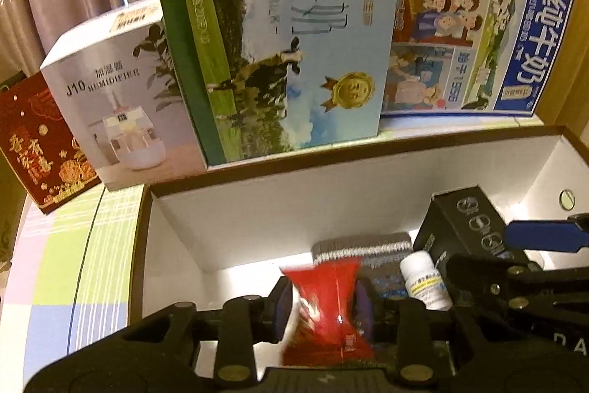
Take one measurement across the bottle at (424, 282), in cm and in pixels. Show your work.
Physical size ≈ 2.7 cm
Endpoints: (406, 291), (441, 276)
Apparent size = √((441 − 406)² + (291 − 276)²) = 38 px
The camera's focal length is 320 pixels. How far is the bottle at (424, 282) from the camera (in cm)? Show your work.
Depth = focal length × physical size ÷ apparent size = 320 × 2.7 ÷ 38 = 22.7 cm
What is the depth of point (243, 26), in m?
0.184
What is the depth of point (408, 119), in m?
0.377
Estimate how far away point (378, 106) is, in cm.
30.4
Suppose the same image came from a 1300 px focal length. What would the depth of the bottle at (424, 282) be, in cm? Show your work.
Depth = focal length × physical size ÷ apparent size = 1300 × 2.7 ÷ 38 = 92.4 cm
